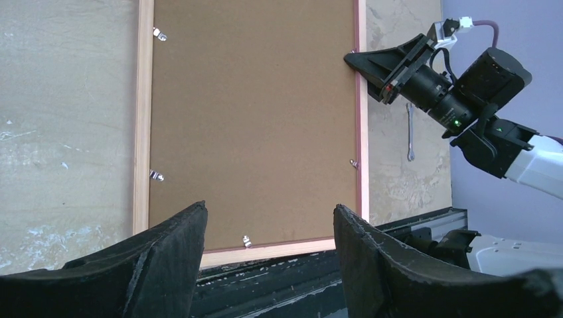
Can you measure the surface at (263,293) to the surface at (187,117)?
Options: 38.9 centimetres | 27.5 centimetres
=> 27.5 centimetres
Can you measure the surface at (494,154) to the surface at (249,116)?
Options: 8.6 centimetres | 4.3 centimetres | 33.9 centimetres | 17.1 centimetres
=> 33.9 centimetres
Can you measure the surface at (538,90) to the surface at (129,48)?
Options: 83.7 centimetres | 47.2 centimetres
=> 83.7 centimetres
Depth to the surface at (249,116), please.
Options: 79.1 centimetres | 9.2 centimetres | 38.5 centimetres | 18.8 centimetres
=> 38.5 centimetres
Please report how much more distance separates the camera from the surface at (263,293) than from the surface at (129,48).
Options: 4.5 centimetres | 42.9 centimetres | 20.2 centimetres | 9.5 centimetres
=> 9.5 centimetres
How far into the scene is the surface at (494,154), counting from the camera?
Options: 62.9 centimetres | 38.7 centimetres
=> 38.7 centimetres
